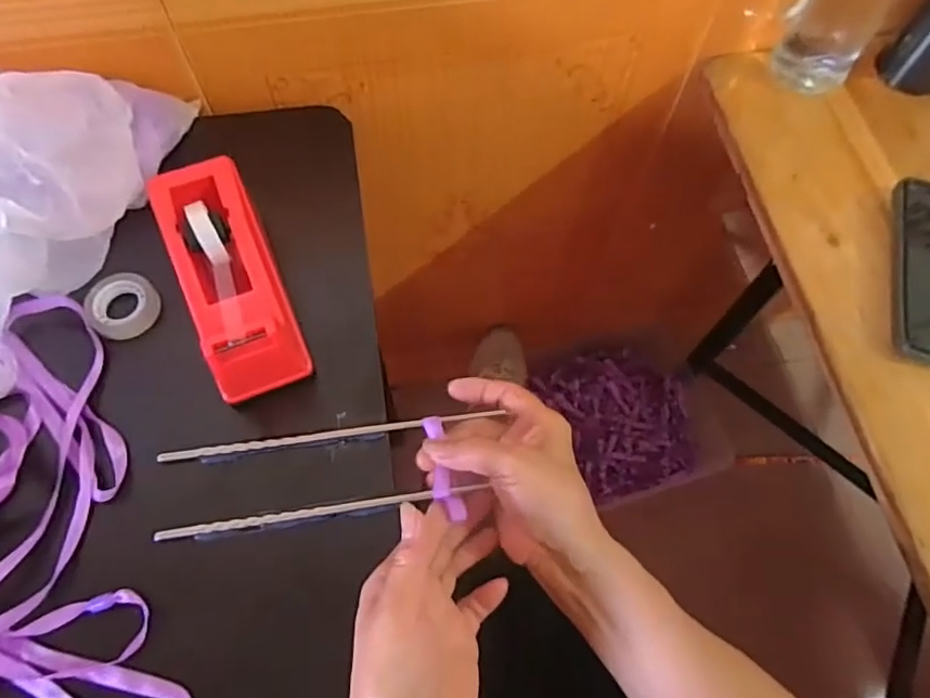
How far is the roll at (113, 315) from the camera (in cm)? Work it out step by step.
Edge pixels: (82, 306), (161, 306)
Physical span ≈ 5.7 cm
Span in the image = 161 − 82 = 79 px
Focal length ≈ 610 px
Depth = focal length × physical span / span in the image = 610 × 5.7 / 79 = 44.0 cm
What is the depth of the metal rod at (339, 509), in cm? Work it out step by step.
Edge pixels: (152, 537), (486, 488)
Physical span ≈ 21.2 cm
Span in the image = √((486 − 152)² + (537 − 488)²) = 338 px
Depth = focal length × physical span / span in the image = 610 × 21.2 / 338 = 38.3 cm
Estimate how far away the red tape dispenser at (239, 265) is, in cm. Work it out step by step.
Edge pixels: (186, 165), (272, 391)
Physical span ≈ 16.2 cm
Span in the image = √((272 − 186)² + (391 − 165)²) = 242 px
Depth = focal length × physical span / span in the image = 610 × 16.2 / 242 = 40.8 cm
